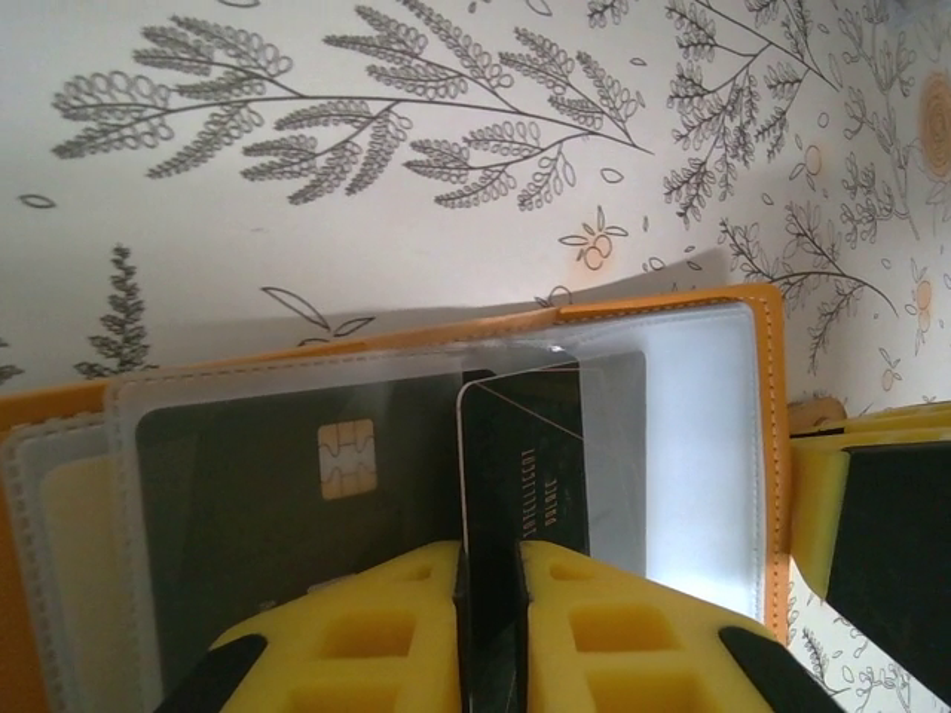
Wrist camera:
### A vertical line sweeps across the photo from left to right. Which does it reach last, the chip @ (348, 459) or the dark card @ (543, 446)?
the dark card

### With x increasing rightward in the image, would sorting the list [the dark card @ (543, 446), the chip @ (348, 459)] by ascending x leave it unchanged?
no

